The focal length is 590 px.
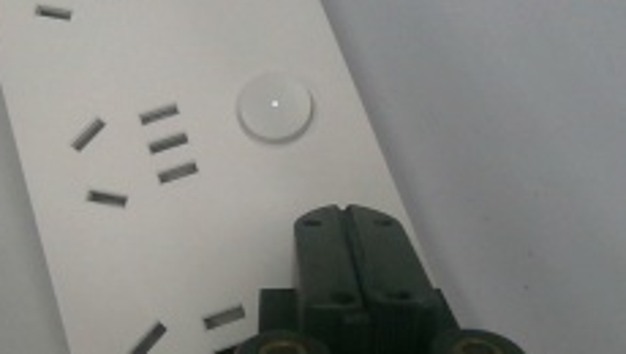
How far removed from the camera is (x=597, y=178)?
153 mm

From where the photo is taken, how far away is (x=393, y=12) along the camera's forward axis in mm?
164

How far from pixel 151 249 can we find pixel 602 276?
107 millimetres

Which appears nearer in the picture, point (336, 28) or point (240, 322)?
point (240, 322)

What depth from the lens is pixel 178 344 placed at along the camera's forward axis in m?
0.104

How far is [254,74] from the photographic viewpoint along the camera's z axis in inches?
4.77

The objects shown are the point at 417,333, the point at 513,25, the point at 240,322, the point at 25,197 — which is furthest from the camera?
the point at 513,25

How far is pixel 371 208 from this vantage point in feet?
0.364

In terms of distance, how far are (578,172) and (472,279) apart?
0.130ft

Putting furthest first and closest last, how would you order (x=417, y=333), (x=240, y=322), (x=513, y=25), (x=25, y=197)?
(x=513, y=25) > (x=25, y=197) > (x=240, y=322) > (x=417, y=333)

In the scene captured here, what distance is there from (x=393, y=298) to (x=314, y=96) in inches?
2.22

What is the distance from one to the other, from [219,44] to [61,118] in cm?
3.5

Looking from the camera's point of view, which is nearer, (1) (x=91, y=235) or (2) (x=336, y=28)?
(1) (x=91, y=235)

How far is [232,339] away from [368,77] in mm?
81

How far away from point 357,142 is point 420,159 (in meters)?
0.038

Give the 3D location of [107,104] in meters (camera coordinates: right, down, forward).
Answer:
(-0.041, -0.014, 0.118)

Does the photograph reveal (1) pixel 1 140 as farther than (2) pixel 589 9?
No

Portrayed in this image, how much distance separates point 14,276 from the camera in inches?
5.35

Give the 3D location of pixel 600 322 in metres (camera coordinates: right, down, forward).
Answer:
(0.068, 0.035, 0.142)

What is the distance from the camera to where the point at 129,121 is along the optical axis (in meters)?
0.117

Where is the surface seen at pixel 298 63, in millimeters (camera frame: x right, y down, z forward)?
(-3, -23, 122)

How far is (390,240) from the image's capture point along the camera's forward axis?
0.086m

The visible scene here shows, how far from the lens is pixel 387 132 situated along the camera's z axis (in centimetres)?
15.3
